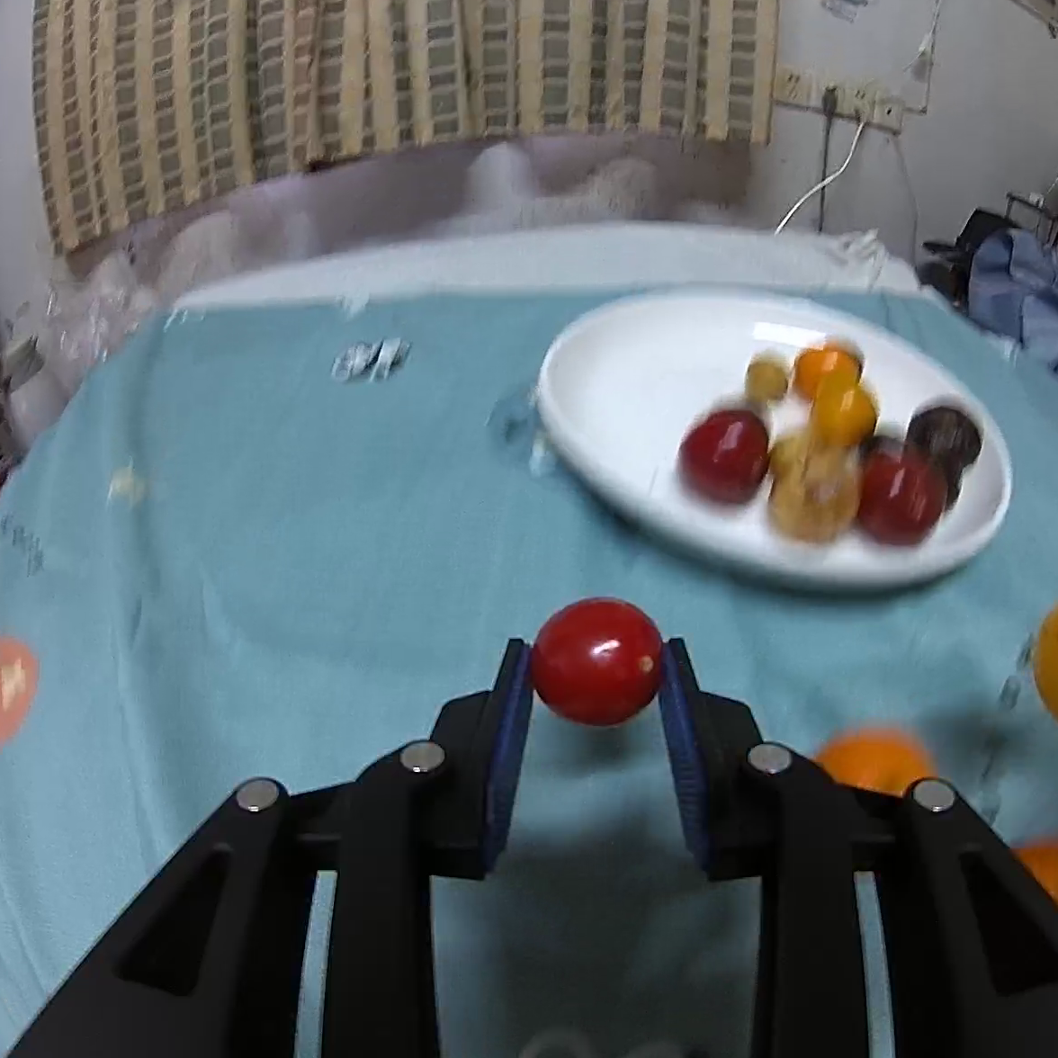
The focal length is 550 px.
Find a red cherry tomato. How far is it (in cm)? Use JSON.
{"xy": [598, 662], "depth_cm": 10.4}
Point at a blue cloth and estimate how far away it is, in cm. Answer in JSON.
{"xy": [279, 527], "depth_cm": 22.8}
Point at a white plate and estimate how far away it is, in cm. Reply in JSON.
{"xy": [621, 365], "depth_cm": 31.5}
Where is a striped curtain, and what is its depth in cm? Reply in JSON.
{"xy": [414, 59], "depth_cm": 60.7}
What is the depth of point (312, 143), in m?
0.630
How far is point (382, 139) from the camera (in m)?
0.660
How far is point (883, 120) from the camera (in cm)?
86.2
